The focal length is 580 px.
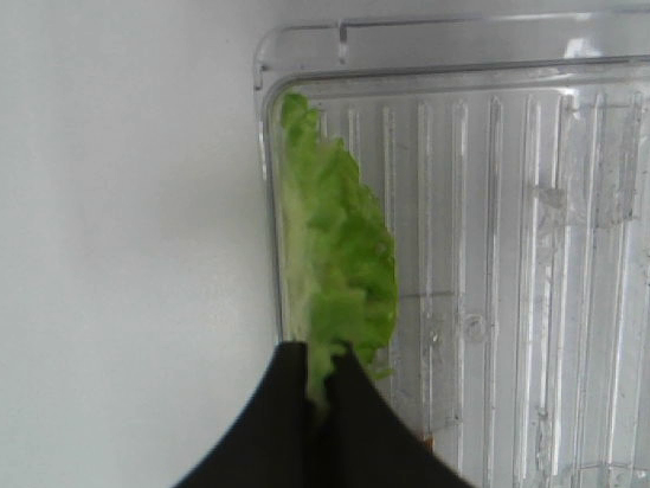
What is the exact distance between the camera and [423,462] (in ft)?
0.251

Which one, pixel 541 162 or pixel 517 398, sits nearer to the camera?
pixel 541 162

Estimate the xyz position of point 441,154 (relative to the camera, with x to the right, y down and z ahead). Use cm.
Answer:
(3.7, -2.9, 18.7)

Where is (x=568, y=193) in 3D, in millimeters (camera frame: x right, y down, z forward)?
(79, -17, 194)

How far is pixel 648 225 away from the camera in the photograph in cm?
19.9

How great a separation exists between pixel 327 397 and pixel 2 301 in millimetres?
137

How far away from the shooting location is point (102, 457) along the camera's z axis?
0.665 feet

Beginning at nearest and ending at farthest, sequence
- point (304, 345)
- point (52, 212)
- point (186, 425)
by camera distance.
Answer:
point (304, 345), point (52, 212), point (186, 425)

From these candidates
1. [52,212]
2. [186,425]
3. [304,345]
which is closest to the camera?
[304,345]

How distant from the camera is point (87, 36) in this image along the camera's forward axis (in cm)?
16.9

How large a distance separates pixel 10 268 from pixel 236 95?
0.295 feet

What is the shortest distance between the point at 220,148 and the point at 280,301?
0.054 meters

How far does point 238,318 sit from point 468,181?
8.8cm

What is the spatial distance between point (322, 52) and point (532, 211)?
8.5cm

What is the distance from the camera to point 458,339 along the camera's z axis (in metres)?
0.203

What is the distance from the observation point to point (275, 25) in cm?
17.3

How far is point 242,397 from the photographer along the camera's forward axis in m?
0.202

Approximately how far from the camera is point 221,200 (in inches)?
7.25

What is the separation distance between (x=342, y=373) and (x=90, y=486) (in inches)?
5.78

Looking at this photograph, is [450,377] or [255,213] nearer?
[255,213]

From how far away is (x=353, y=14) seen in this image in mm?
174

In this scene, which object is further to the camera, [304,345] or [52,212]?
[52,212]

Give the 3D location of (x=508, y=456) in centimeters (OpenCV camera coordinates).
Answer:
(6.6, 7.7, 21.6)
